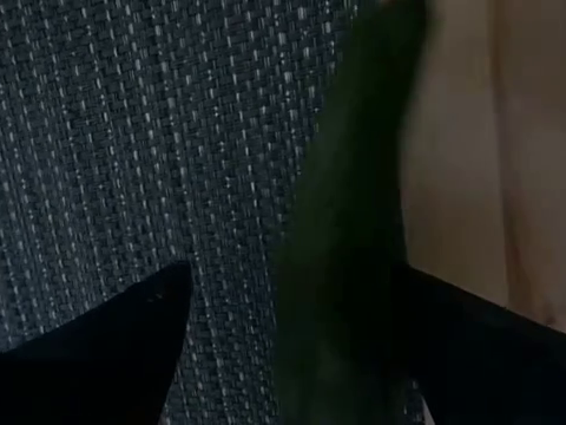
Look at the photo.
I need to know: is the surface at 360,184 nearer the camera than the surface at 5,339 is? Yes.
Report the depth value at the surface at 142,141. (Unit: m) It's about 0.117 meters away.
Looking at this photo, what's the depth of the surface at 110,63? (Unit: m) Roughly 0.115 meters.
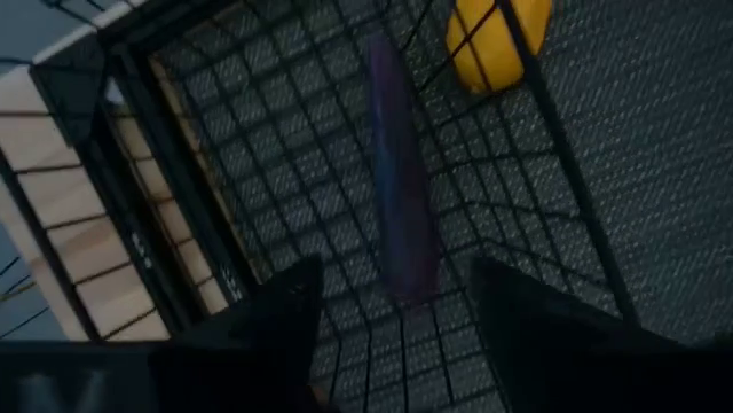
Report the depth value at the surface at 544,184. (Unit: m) It's about 0.254 meters away.
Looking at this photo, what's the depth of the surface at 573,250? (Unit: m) Roughly 0.258 meters.
